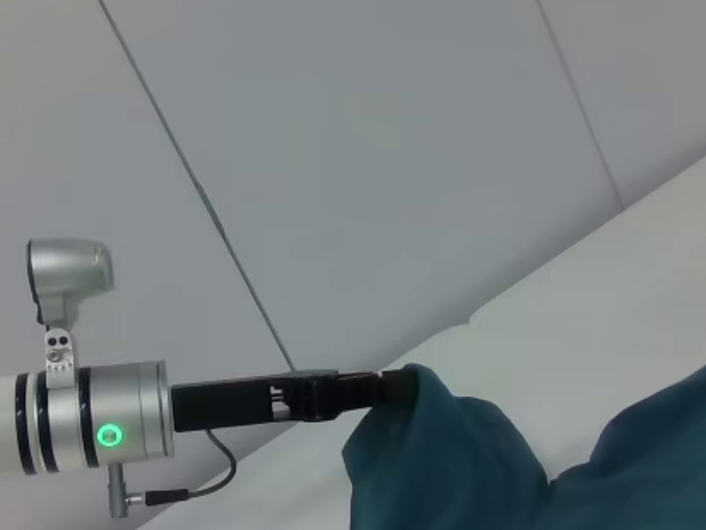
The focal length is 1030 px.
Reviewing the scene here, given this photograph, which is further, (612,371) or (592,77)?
(592,77)

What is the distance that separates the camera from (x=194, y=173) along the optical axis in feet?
2.894

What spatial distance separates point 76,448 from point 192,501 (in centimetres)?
32.9

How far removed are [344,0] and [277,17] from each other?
0.211 ft

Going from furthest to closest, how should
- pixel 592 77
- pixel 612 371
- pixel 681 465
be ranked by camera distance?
pixel 592 77
pixel 612 371
pixel 681 465

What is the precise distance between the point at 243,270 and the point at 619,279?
320 mm

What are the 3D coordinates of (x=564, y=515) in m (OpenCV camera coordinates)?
(0.115, 0.136, 0.568)

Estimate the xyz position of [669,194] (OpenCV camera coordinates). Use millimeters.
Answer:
(302, -68, 1017)

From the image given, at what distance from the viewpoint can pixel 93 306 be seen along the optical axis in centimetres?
85.9

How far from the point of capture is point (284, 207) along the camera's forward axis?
0.919 meters

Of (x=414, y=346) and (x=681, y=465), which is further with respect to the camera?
(x=414, y=346)

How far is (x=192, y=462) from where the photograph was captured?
0.908 m

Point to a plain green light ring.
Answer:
(106, 433)

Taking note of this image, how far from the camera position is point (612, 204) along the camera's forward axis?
1060mm

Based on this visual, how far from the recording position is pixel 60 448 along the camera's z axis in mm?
555

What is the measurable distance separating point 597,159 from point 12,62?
564 millimetres

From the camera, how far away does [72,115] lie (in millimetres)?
834

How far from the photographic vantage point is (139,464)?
2.920 feet
